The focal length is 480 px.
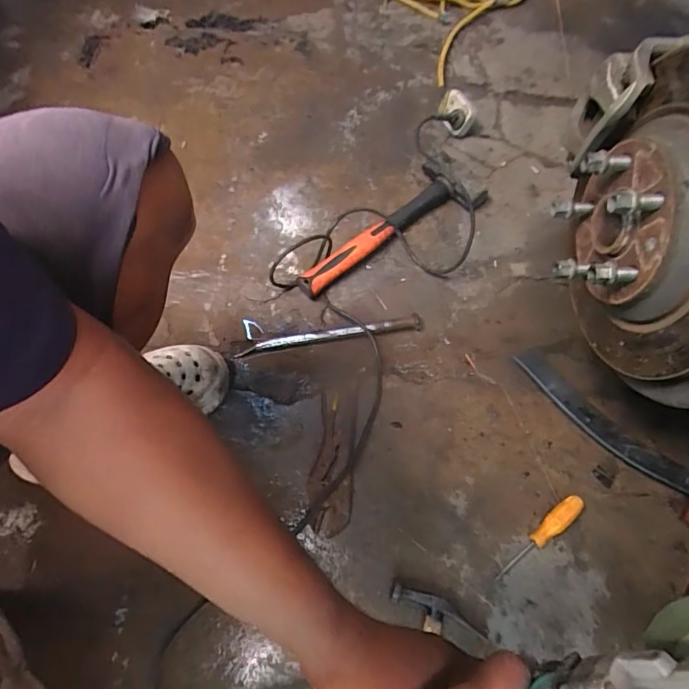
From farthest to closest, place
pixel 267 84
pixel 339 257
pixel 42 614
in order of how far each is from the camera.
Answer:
pixel 267 84 > pixel 339 257 > pixel 42 614

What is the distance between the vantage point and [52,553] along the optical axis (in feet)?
2.045

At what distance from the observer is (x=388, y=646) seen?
0.317 meters

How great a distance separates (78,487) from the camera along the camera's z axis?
0.281 m

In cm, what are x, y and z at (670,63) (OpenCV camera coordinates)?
(30.2, -26.1, 44.5)

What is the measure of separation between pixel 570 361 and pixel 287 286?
48.0 cm

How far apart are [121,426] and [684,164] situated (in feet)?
1.569

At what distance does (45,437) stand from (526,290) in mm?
769

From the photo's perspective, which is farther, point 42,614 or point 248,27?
point 248,27

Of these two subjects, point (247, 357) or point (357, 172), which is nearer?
point (247, 357)

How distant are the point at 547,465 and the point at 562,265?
1.067 feet

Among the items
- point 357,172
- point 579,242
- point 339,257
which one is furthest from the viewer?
point 357,172

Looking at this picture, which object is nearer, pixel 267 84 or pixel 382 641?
pixel 382 641

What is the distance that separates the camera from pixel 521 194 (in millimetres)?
929

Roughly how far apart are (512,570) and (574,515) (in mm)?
111

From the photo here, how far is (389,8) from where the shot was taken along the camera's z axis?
120.4 centimetres

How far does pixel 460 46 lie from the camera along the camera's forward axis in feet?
3.712

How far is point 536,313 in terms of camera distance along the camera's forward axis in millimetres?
825

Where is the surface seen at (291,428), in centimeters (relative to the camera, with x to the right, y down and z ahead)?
(-7.9, 12.4, 70.9)

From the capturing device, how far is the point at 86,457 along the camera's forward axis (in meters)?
0.275

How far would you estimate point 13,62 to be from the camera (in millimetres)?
973

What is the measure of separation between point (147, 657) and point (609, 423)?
687 mm

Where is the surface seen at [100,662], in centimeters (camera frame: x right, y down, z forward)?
(-29.0, 37.9, 57.1)
